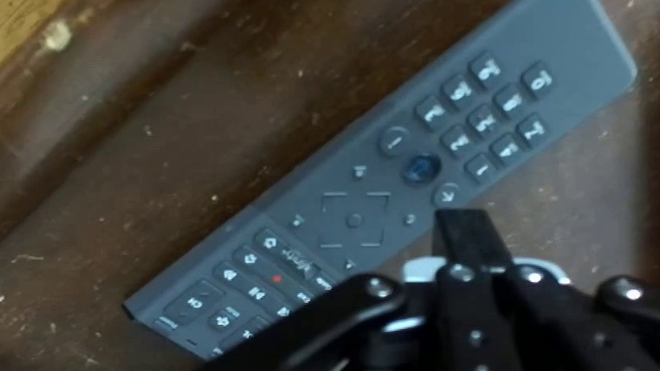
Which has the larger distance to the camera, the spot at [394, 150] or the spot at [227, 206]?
The spot at [227, 206].

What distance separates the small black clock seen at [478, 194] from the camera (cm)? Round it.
No small black clock in view.

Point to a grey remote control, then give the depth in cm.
[354, 210], 18 centimetres

